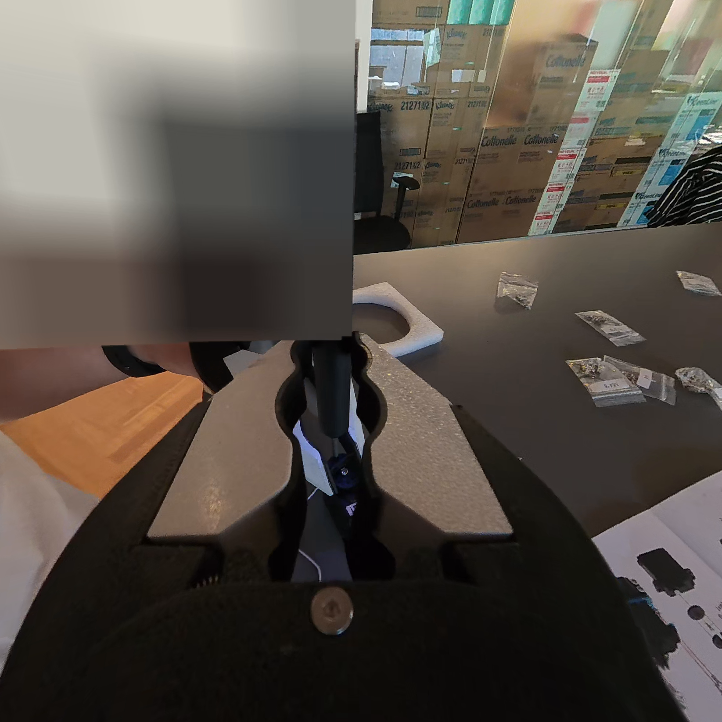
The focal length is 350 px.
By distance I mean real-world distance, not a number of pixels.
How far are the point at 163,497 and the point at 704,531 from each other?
33.5 cm

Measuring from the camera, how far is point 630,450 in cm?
30.4

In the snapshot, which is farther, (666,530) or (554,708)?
(666,530)

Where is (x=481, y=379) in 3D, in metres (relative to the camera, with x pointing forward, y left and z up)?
(0.354, -0.114, -0.018)

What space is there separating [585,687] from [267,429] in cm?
6.8

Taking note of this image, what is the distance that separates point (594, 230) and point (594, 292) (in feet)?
12.056

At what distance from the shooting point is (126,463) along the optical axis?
4.504 feet

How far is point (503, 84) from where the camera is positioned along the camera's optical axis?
239.0 cm

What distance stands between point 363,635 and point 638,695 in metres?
0.036

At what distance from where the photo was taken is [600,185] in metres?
3.154

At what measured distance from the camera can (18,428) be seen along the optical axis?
1.446 meters

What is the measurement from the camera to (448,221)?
293.3 cm

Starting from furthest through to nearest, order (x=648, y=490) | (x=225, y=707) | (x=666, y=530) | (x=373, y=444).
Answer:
1. (x=648, y=490)
2. (x=666, y=530)
3. (x=373, y=444)
4. (x=225, y=707)

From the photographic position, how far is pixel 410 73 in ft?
7.128

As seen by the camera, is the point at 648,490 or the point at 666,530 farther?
the point at 648,490

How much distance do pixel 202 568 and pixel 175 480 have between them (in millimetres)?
21

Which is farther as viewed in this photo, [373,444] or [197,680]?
[373,444]

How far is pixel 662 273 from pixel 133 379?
198.5 cm

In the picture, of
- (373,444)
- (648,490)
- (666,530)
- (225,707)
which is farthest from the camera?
(648,490)

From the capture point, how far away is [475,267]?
0.528 meters

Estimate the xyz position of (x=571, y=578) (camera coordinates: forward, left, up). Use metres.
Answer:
(0.060, -0.034, -0.035)

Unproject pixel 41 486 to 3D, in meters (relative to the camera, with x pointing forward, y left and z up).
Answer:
(0.166, 0.161, -0.063)

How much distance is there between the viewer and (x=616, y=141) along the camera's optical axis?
2.917m
